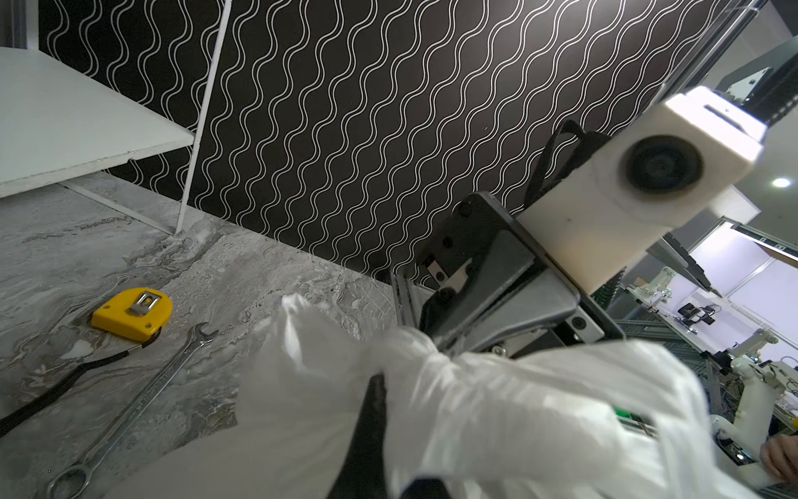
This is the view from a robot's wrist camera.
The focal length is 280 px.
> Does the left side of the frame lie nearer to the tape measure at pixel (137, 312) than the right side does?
Yes
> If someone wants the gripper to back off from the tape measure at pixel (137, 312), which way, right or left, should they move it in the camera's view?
Right
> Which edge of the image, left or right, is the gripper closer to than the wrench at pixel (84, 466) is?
Right
